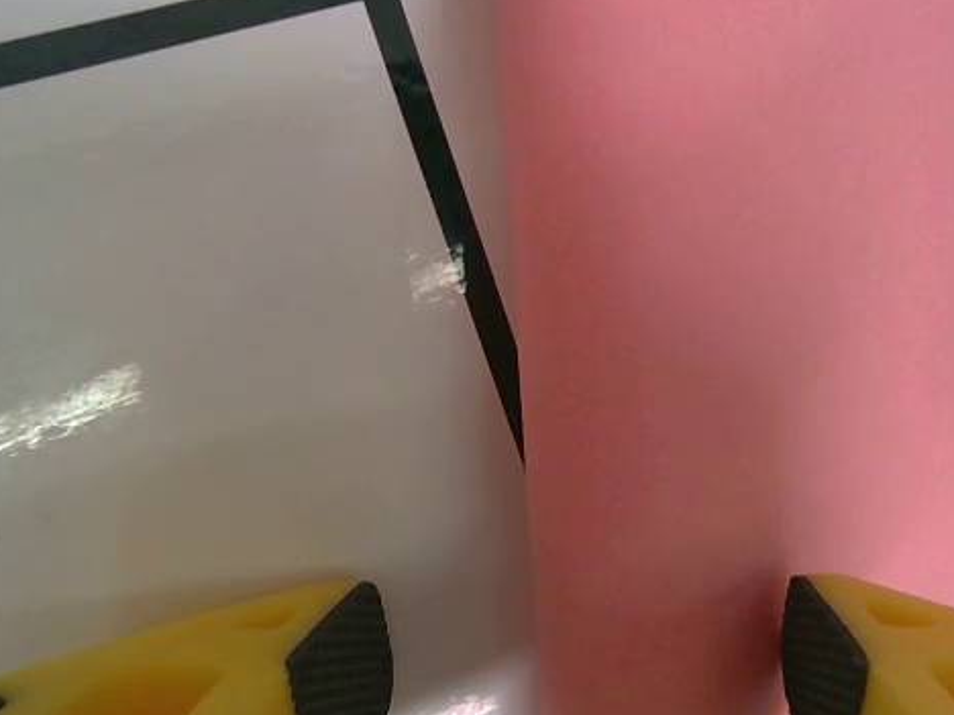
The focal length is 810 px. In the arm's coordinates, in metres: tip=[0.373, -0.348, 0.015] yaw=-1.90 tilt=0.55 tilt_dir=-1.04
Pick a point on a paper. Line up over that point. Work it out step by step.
Paper: at (777, 231)
Spot straight below the gripper: (579, 608)
Error right in the image ≈ 0.026 m
Error up in the image ≈ 0.045 m
Image right, in the arm's axes = (cos(yaw), sin(yaw)) = (cos(-1.90), sin(-1.90)) = (-0.323, -0.946)
Image up, in the arm's axes = (-sin(yaw), cos(yaw)) = (0.946, -0.323)
Move = error right × image right + error up × image up = 0.026 × (-0.323, -0.946) + 0.045 × (0.946, -0.323) = (0.034, -0.039) m
Target = tip + move = (0.373, -0.348) + (0.034, -0.039) = (0.407, -0.387) m
Length of the move = √(0.034² + (-0.039)²) = 0.052 m
Lined up to begin with (within 0.02 m)? 0.052 ≥ 0.02, so no
